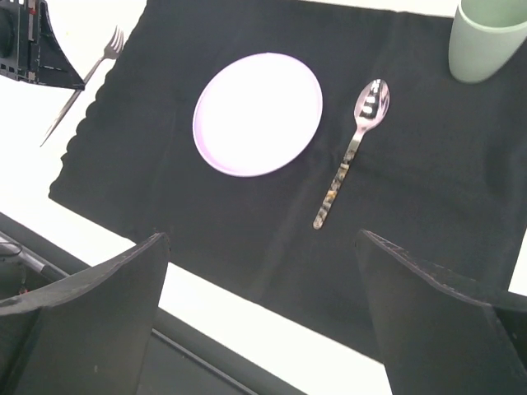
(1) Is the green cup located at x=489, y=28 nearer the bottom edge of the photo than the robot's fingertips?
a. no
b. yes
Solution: a. no
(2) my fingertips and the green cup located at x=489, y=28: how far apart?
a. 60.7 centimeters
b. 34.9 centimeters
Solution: b. 34.9 centimeters
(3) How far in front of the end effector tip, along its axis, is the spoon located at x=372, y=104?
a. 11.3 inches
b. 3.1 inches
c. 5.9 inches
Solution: a. 11.3 inches
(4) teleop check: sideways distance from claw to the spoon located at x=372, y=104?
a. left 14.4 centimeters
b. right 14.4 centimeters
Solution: b. right 14.4 centimeters
